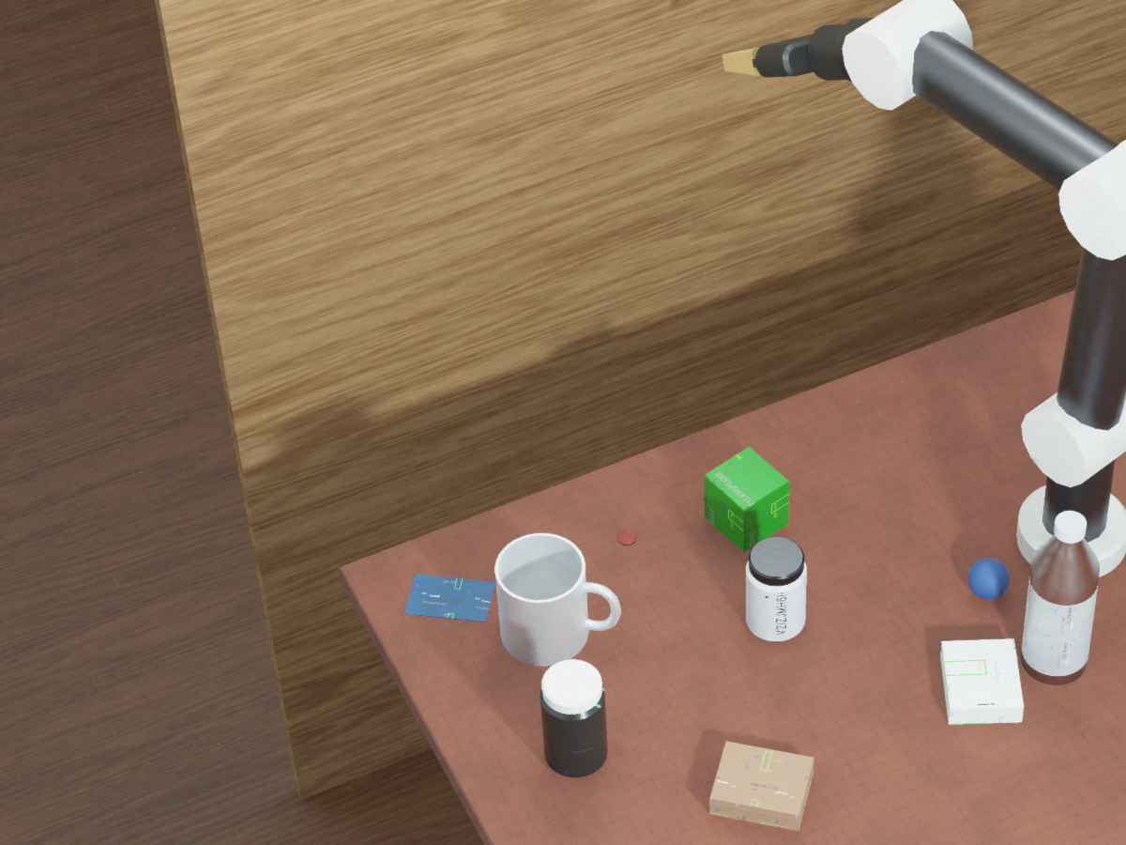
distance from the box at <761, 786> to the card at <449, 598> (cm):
41
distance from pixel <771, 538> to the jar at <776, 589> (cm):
5
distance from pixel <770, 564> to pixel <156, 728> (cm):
129
